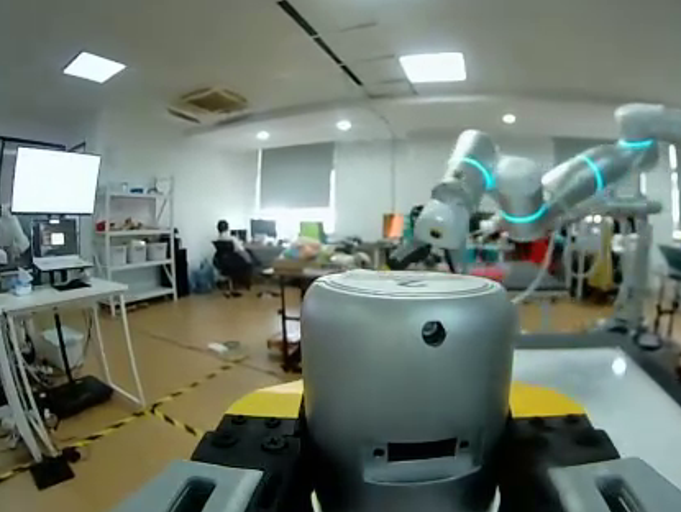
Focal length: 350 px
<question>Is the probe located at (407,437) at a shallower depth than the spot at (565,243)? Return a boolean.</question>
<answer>true</answer>
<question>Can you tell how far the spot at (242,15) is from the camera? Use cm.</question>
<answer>211.7 centimetres</answer>
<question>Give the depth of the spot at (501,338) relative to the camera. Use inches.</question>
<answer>2.8 inches</answer>
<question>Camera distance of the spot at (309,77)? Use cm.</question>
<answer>338.1 centimetres</answer>
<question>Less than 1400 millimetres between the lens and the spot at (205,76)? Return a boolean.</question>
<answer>false</answer>
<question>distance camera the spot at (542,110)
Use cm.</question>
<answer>349.5 centimetres</answer>
